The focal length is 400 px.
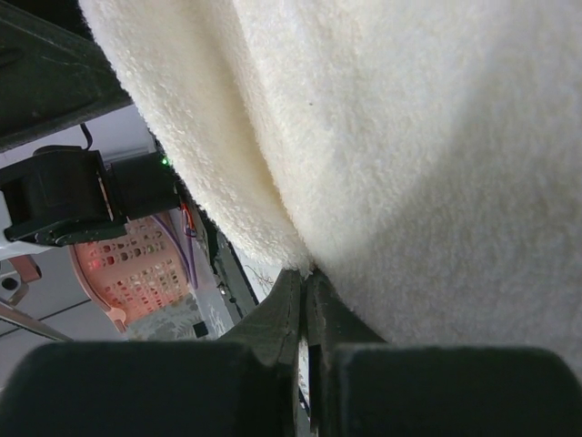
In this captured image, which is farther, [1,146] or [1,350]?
[1,350]

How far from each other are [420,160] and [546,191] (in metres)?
0.026

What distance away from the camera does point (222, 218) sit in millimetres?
134

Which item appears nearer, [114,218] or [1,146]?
[1,146]

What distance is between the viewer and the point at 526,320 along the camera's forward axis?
0.209ft

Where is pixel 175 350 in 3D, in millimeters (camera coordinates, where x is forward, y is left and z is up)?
(34, 10, -11)

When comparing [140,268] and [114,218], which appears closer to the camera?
[114,218]

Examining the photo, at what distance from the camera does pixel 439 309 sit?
0.271ft

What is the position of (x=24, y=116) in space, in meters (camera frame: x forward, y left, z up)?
(0.133, 0.088, 0.033)

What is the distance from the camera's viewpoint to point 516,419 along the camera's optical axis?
2.9 cm

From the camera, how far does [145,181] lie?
0.397 meters

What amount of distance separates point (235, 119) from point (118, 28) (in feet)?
0.135

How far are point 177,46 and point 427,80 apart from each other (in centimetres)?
8.4

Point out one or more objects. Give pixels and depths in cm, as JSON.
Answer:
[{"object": "towel", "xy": [483, 137], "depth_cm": 6.2}]

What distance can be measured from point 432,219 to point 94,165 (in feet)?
1.237

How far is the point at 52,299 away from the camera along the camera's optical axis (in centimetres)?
187.4

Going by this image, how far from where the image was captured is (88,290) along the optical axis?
698mm

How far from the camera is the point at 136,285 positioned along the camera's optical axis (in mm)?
758
